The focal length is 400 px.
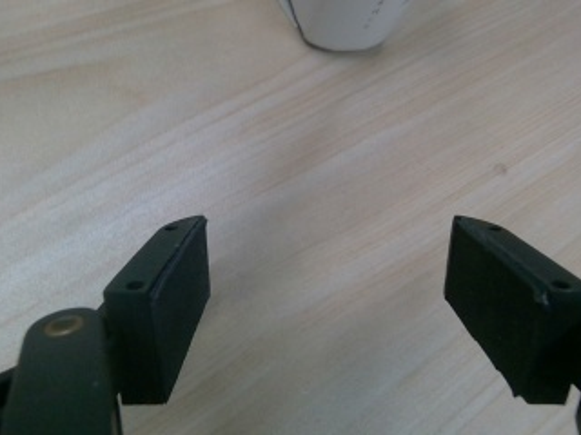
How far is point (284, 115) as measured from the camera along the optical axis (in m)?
0.15

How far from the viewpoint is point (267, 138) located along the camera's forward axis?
0.482 ft

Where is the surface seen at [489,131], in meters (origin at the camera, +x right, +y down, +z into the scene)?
(0.088, -0.038, 0.173)

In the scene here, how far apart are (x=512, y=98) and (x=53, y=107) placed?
0.621 feet

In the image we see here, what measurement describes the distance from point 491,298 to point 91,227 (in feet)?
0.38

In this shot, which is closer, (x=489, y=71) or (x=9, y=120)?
(x=9, y=120)

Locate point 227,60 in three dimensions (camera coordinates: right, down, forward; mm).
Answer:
(-24, -60, 151)

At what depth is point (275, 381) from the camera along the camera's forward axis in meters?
0.13

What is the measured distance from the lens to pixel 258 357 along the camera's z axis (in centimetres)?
12.8

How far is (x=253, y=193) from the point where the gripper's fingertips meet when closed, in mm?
39

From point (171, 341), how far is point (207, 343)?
0.05m

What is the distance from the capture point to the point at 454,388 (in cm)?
14.1

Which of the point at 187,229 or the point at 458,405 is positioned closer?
the point at 187,229

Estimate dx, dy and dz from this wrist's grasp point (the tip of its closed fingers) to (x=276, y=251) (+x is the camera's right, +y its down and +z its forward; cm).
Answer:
(-1.4, 0.4, 2.4)

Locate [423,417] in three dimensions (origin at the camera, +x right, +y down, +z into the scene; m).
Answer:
(0.046, 0.070, 0.136)

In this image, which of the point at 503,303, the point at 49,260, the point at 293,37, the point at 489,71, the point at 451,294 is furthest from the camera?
the point at 489,71

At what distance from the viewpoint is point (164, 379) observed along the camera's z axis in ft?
0.23

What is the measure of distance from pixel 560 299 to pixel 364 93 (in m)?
0.12

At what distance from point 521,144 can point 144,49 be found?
16.3cm

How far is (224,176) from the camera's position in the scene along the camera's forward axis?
14.0 cm

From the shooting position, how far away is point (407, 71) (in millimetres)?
169

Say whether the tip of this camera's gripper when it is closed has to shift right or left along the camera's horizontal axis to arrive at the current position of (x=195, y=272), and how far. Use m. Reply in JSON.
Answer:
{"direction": "left", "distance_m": 0.031}

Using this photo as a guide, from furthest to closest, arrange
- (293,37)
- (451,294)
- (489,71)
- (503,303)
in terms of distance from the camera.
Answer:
(489,71)
(293,37)
(451,294)
(503,303)

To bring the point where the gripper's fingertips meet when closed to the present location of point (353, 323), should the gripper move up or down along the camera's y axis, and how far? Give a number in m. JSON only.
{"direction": "down", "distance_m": 0.030}

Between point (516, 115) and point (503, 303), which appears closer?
point (503, 303)

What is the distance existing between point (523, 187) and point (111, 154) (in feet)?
0.55

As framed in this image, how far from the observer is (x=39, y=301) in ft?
0.39
